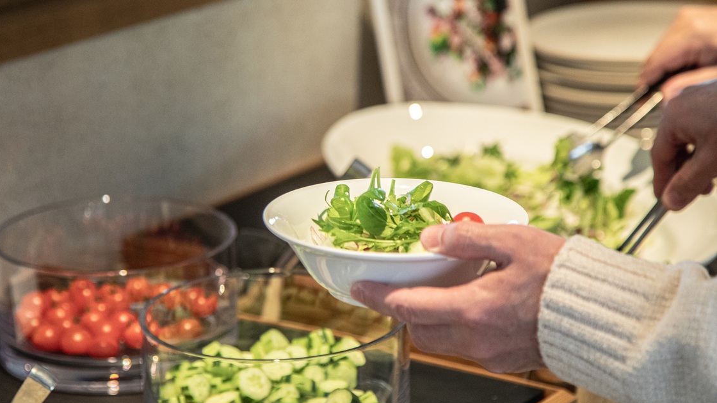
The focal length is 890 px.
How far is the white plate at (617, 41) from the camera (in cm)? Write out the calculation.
Edge pixels: (530, 25), (670, 25)
True size ≈ 27.5 cm
Size in pixels = 670 − 530 = 140 px
Distance = focal length × true size ÷ size in pixels = 890 × 27.5 ÷ 140 = 174.8 cm
